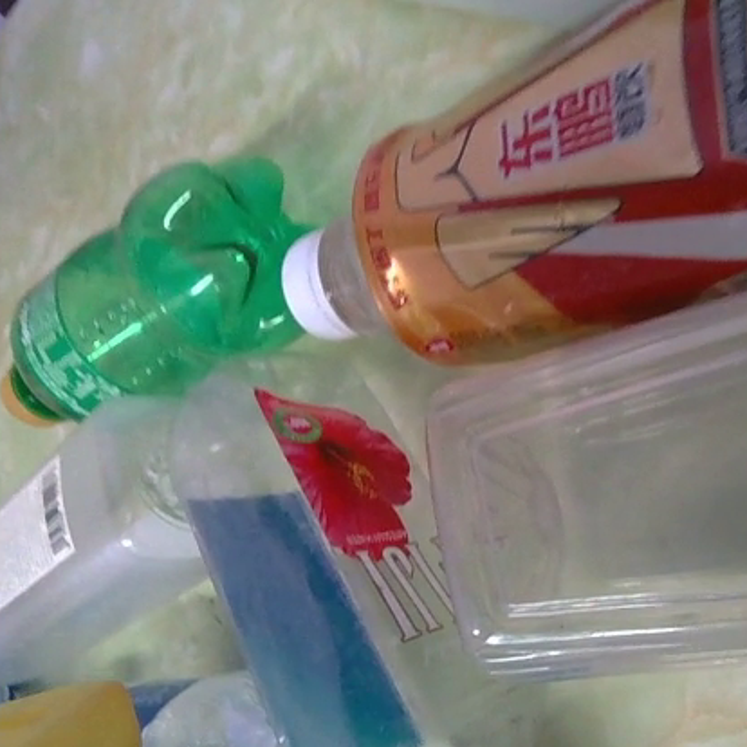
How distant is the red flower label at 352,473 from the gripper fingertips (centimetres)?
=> 9
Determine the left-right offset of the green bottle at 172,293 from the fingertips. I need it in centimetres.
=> left 9
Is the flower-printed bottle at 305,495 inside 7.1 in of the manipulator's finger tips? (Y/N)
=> Y.
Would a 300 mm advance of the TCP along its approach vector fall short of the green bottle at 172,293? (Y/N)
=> N.
